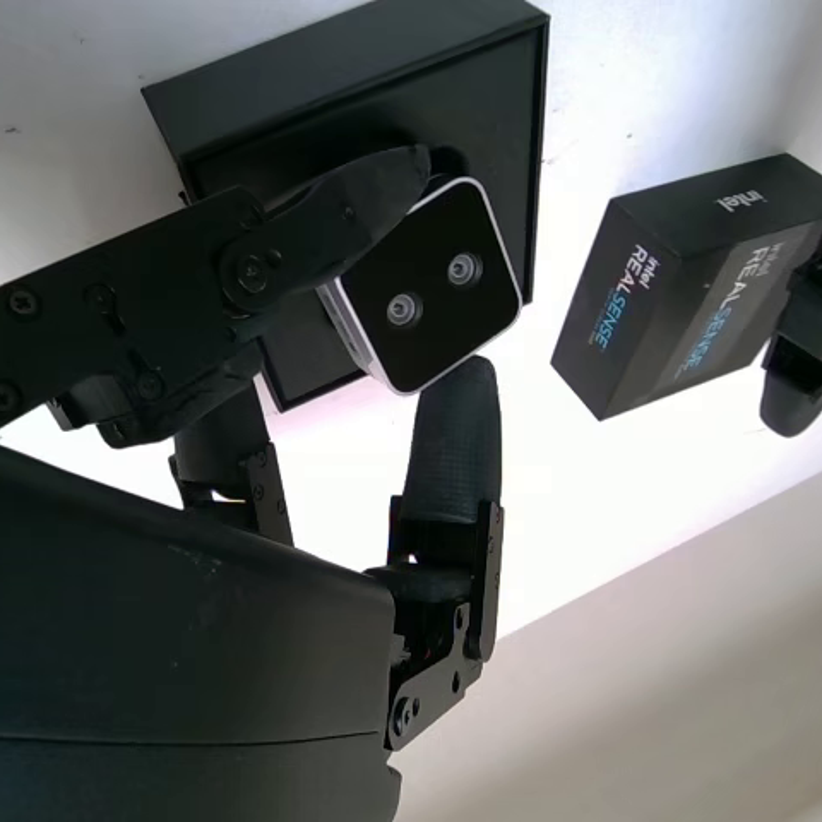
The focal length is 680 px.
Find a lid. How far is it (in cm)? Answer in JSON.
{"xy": [689, 307], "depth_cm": 24.3}
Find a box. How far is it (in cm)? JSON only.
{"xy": [471, 86], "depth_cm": 14.5}
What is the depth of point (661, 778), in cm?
60.5
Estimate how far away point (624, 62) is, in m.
0.20
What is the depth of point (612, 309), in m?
0.26
